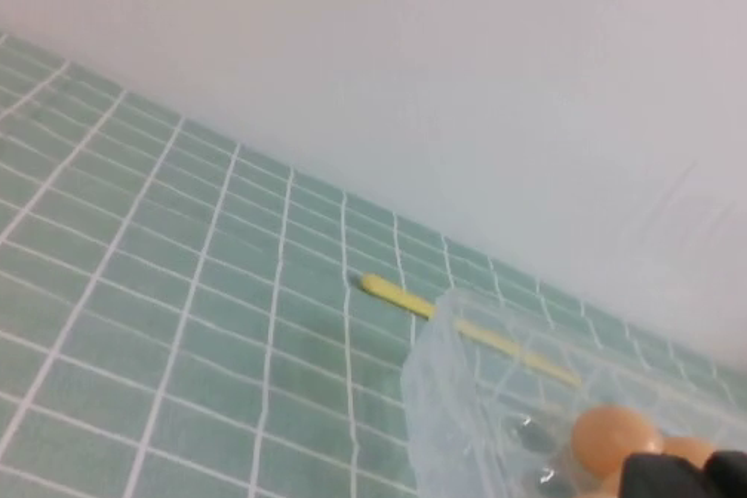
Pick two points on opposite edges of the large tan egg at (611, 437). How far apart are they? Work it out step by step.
True size ~ 4.7 cm
Endpoints: (574, 454), (647, 421)
Size in pixels = sqrt((647 - 574)**2 + (454 - 421)**2) = 80 px
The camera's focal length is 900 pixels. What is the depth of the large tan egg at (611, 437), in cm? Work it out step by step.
Depth = focal length * true size / size in pixels = 900 * 4.7 / 80 = 52.9 cm
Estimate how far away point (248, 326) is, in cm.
51.8
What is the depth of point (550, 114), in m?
0.784
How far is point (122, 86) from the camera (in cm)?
78.2
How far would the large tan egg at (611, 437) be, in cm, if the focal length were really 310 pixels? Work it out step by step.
Depth = focal length * true size / size in pixels = 310 * 4.7 / 80 = 18.2 cm
